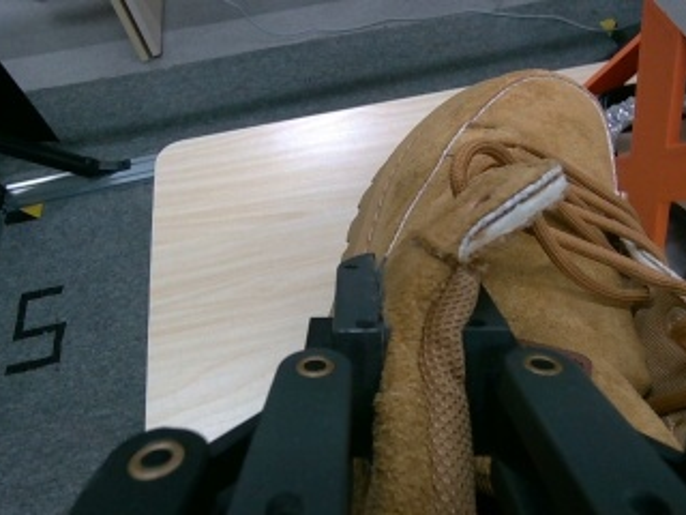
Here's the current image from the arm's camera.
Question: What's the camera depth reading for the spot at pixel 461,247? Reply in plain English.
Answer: From the lens, the spot at pixel 461,247 is about 8.7 centimeters away.

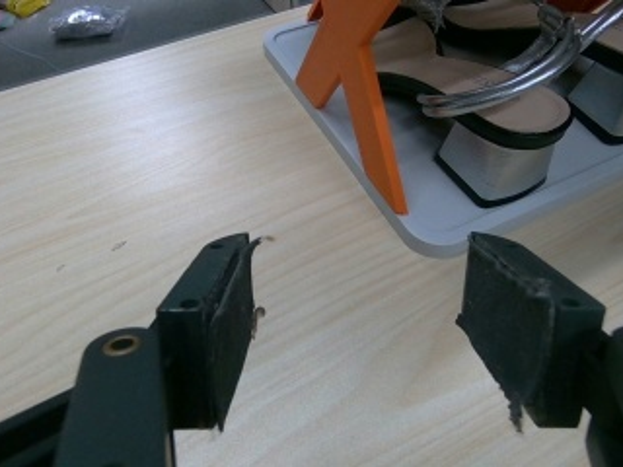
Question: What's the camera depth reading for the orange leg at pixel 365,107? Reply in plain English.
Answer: From the lens, the orange leg at pixel 365,107 is about 22.3 centimeters away.

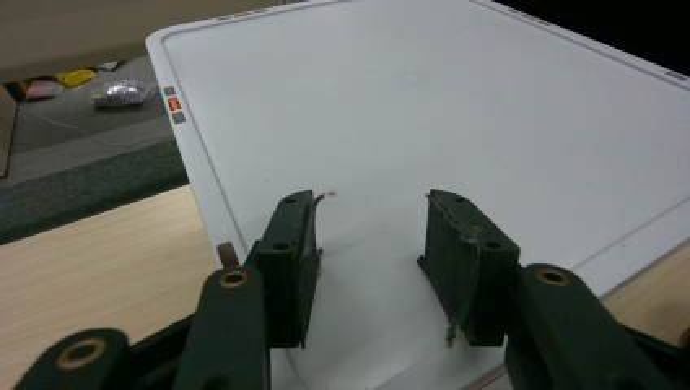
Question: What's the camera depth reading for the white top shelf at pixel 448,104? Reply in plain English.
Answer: From the lens, the white top shelf at pixel 448,104 is about 17.4 centimeters away.

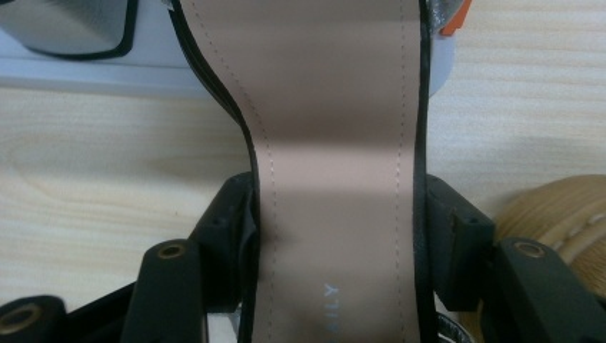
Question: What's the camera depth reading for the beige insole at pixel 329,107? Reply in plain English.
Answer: From the lens, the beige insole at pixel 329,107 is about 7.7 centimeters away.

